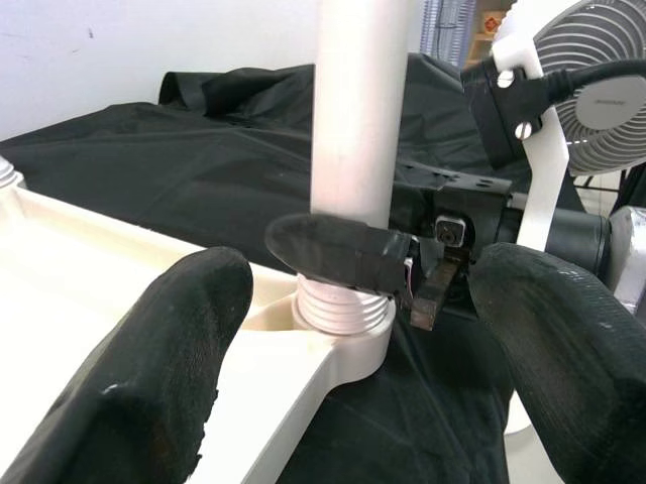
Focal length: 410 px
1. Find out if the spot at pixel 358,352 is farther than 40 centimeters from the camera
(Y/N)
N
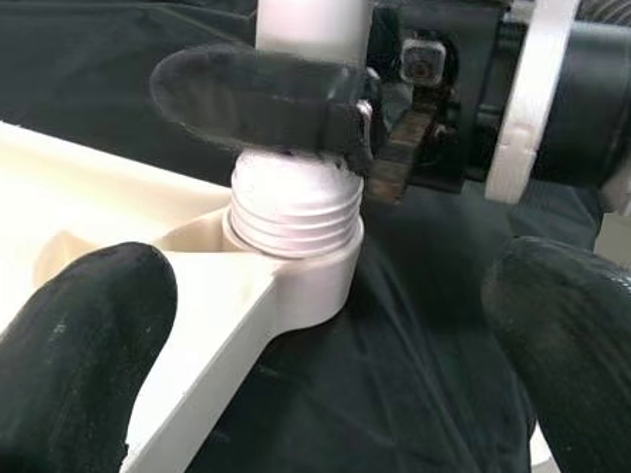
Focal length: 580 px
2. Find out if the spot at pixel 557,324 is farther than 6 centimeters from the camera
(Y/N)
Y
